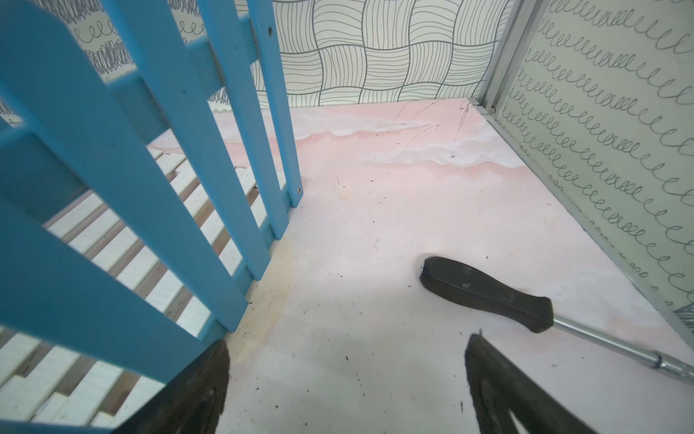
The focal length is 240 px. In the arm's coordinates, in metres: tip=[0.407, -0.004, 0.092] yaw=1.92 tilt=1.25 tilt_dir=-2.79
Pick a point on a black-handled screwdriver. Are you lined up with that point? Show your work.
Black-handled screwdriver: at (449, 277)
Where the gripper would land, going straight down: (343, 395)
Error right in the image: about 0.076 m
Error up in the image: about 0.062 m
Image right, in the arm's axes = (cos(yaw), sin(yaw)) = (cos(1.92), sin(1.92)) = (-0.342, 0.940)
Image up, in the arm's axes = (-sin(yaw), cos(yaw)) = (-0.940, -0.342)
Move = error right * image right + error up * image up = 0.076 * (-0.342, 0.940) + 0.062 * (-0.940, -0.342) = (-0.084, 0.050) m
Goal = tip + move = (0.407, -0.004) + (-0.084, 0.050) = (0.323, 0.046) m
Length of the move = sqrt((-0.084)^2 + 0.050^2) = 0.098 m
Lined up (within 0.02 m)? 0.098 >= 0.02, so no
